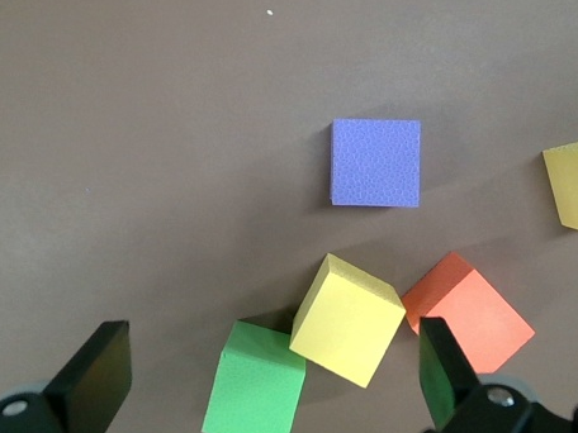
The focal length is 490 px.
> If the robot must leave behind whichever item appears nearer the top of the photo, which of the purple cube at (375, 152) or the green block at (260, 375) does it take?
[A] the green block
[B] the purple cube
A
> Which direction word would mislead someone about where the purple cube at (375, 152) is relative to the green block at (260, 375), left or right?
[A] right
[B] left
B
> If the orange block at (488, 329) is tapped gently on its right side as the camera sees it, so it shifts a bit, are the green block at (260, 375) and the orange block at (488, 329) closer together or further apart afterwards?
[A] closer together
[B] further apart
A
> To back off from the orange block at (488, 329), should the gripper head right or left in the camera's view?
[A] right
[B] left
B
> When the gripper slides sideways to push the purple cube at (375, 152), which side of the gripper trails, right or left, from the camera's view?
[A] left
[B] right
A
> When a scanner sweeps this picture from top to bottom, does it reach the green block at (260, 375) later than the purple cube at (375, 152)?
[A] yes
[B] no
A
